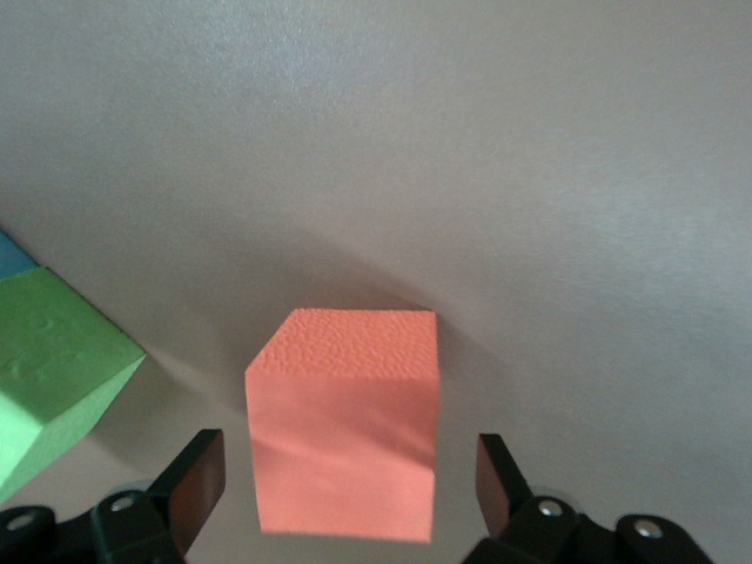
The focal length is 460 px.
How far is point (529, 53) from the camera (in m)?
0.160
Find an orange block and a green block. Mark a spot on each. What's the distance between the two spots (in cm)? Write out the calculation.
Orange block: at (343, 384), depth ≈ 13.7 cm
Green block: at (66, 361), depth ≈ 17.7 cm
Difference in the image plane ≈ 11.2 cm
Depth difference = 17.7 − 13.7 = 4.0 cm
Distance = √(difference in the image plane² + depth difference²) = √(11.2² + 4.0²) = 11.9 cm
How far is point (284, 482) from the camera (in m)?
0.148
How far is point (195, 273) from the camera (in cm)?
19.6
